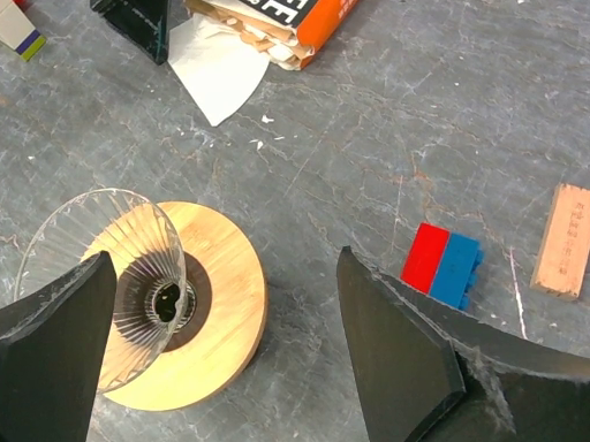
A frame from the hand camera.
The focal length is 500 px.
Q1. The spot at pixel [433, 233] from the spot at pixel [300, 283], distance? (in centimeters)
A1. 9.9 cm

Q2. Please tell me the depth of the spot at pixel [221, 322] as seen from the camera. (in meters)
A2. 0.269 m

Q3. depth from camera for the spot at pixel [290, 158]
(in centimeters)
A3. 40.8 cm

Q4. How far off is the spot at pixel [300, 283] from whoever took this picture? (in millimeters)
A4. 370 mm

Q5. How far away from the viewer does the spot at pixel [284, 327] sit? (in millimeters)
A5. 360 mm

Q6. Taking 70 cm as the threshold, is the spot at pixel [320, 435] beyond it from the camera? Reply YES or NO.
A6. NO

